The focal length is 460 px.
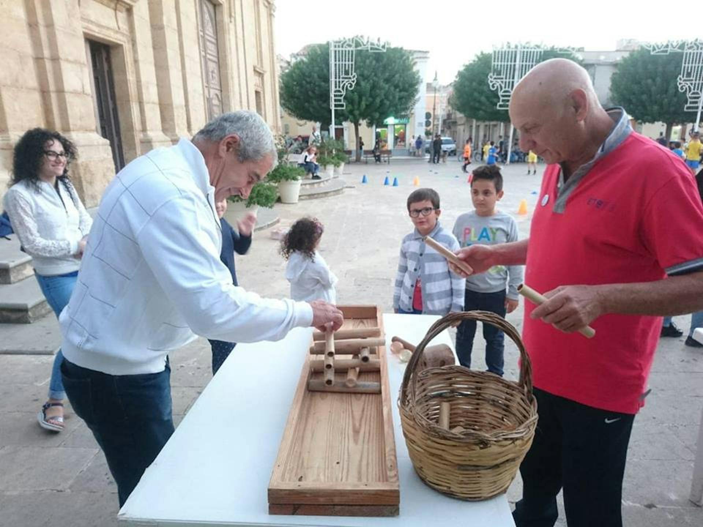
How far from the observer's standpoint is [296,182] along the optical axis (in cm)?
1195

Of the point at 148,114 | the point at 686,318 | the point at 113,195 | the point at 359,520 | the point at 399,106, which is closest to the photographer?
the point at 359,520

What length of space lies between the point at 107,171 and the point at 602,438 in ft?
26.9

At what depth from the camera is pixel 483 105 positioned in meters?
31.8

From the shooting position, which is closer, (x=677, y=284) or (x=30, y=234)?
(x=677, y=284)

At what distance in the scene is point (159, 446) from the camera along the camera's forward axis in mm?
1680

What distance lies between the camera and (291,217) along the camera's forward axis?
10.4 m

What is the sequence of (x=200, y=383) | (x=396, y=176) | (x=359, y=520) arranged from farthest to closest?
1. (x=396, y=176)
2. (x=200, y=383)
3. (x=359, y=520)

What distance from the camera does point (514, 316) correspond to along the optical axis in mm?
4891

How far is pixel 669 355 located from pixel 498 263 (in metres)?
2.81

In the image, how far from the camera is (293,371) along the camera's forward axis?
6.23 feet

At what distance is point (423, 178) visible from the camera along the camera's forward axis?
19969 millimetres

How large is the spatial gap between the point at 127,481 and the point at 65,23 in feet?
25.0

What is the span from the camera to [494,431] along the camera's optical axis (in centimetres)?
111

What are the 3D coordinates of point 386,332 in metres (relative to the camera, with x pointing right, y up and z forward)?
(0.17, -0.34, 2.27)

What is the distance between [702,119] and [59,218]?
129ft

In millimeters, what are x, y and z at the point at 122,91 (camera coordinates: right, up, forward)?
(-4475, 3372, 8969)

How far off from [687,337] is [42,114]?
8.58m

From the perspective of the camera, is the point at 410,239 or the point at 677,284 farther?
the point at 410,239

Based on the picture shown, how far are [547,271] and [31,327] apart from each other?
4540 mm

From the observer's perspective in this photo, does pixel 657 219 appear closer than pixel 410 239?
Yes

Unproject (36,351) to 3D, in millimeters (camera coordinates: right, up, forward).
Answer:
(-2610, -727, 3797)

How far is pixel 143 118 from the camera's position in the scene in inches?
368
